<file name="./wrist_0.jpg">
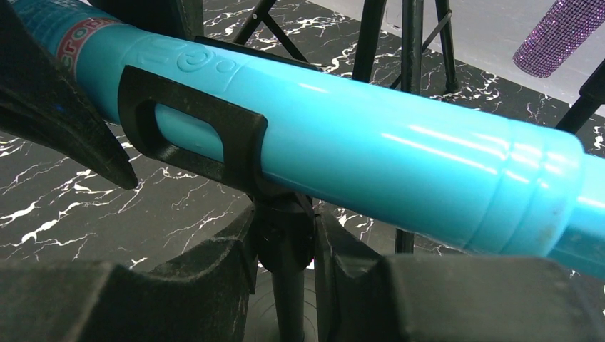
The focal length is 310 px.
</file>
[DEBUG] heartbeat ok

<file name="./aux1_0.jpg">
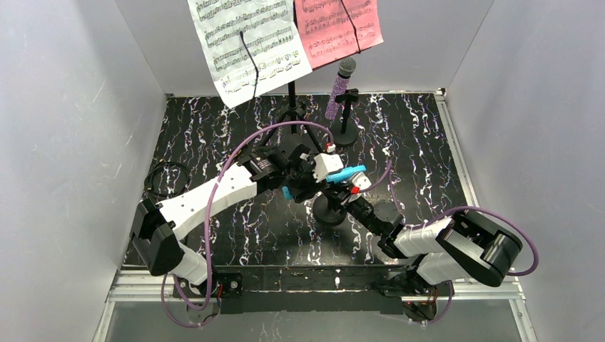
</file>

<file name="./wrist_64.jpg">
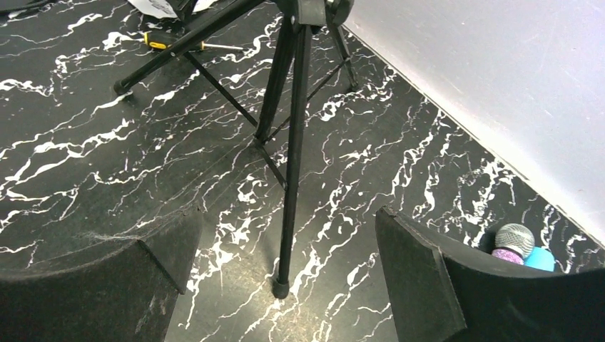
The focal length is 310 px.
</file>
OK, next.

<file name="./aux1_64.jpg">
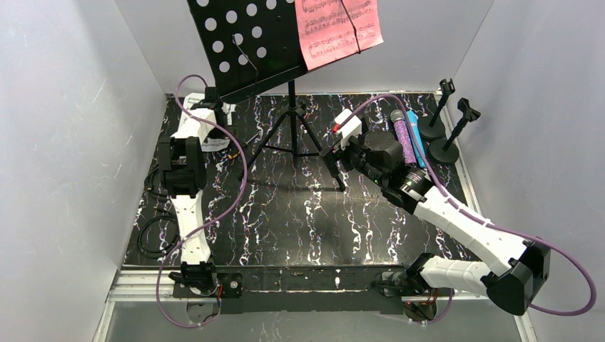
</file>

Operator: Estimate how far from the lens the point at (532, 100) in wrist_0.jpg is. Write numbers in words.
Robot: eighteen inches
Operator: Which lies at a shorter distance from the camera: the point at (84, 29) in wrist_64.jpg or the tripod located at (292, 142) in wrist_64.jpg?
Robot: the tripod located at (292, 142) in wrist_64.jpg
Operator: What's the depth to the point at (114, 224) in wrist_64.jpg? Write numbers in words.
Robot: fifteen inches
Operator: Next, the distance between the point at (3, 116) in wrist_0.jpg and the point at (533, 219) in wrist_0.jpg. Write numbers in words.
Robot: six inches
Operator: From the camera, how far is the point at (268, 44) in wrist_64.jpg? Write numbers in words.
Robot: twenty-one inches
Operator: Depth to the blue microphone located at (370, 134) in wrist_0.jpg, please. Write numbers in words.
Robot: three inches
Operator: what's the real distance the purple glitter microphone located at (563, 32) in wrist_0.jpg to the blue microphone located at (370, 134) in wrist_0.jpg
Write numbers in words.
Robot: eleven inches
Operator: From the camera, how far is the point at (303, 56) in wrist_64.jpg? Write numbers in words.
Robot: nine inches
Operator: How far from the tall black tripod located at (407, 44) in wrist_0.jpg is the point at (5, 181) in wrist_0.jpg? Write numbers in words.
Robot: sixteen inches
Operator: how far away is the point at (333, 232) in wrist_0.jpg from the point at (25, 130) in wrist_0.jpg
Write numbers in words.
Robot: four inches
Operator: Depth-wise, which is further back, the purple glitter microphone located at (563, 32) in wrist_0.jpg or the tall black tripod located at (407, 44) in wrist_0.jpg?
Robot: the purple glitter microphone
